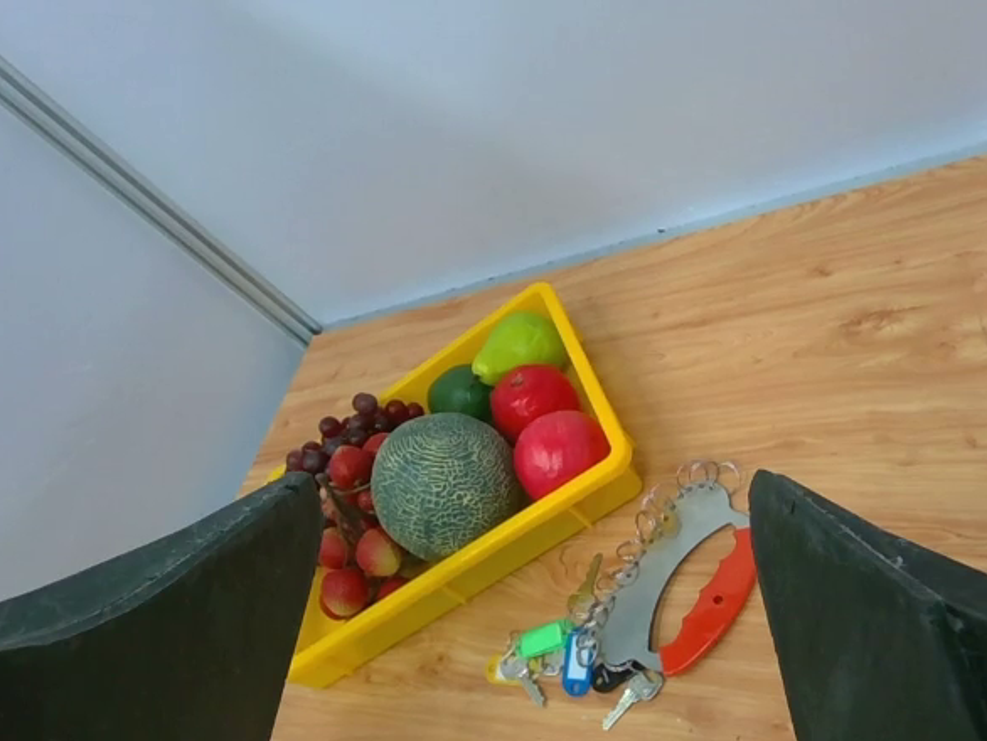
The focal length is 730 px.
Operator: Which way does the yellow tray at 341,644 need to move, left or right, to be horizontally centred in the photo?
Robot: Right.
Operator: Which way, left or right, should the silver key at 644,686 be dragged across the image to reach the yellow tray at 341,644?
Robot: Left.
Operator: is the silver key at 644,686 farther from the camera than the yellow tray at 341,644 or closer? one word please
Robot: Farther.
